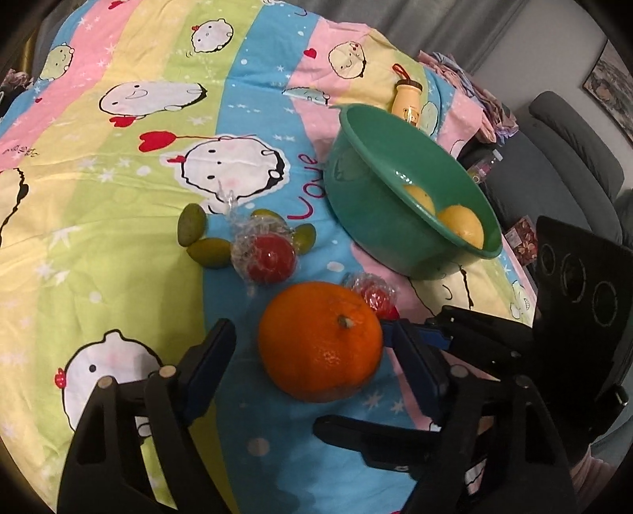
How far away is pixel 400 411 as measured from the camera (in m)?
0.13

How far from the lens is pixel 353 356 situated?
0.10m

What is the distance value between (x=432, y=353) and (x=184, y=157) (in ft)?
0.77

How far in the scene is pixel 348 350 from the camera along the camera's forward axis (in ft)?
0.32

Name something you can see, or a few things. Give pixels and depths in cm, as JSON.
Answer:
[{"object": "cartoon-print cloth", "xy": [119, 221], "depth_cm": 12.4}, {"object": "orange", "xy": [321, 342], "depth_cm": 9.5}, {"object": "small yellow bottle", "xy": [408, 95], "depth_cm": 42.4}, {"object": "green bowl", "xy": [356, 189], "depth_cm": 17.2}]

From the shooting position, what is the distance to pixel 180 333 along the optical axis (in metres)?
0.11

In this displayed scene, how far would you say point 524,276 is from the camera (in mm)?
459

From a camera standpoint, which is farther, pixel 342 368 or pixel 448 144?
pixel 448 144

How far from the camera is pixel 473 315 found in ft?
0.47

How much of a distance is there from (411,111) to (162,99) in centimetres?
47.6

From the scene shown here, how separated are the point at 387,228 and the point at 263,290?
96 millimetres

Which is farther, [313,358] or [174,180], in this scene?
[174,180]

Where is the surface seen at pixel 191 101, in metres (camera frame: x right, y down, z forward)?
(-0.171, -0.213, 0.244)

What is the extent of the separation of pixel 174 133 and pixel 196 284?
0.18 meters

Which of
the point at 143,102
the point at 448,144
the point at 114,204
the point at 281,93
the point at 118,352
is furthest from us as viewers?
the point at 448,144

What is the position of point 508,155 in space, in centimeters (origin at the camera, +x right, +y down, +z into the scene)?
(64.9, -35.0, 57.9)

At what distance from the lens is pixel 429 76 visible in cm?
48.5

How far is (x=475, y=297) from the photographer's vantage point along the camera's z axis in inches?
9.56
